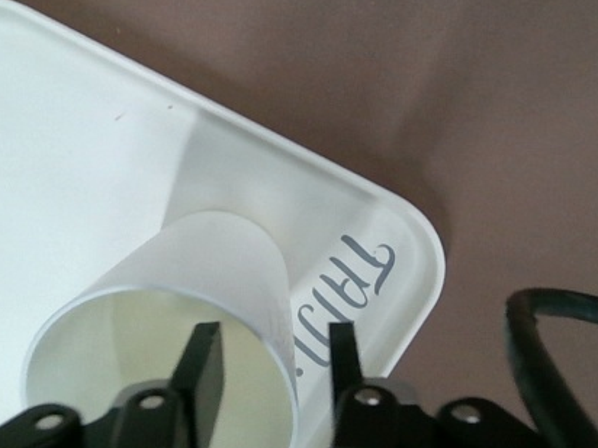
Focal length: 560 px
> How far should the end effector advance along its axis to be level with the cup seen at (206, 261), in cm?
~1.2 centimeters
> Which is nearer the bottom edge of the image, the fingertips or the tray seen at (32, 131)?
the fingertips
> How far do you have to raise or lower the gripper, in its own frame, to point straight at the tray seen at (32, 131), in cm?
up 5.9 centimeters
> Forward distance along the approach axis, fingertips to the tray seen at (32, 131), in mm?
~65 millimeters
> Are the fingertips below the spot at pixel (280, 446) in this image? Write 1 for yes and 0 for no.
0
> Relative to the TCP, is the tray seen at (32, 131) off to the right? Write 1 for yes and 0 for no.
0
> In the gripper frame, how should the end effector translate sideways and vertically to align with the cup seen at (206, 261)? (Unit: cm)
left 2.1 centimeters, then up 2.3 centimeters
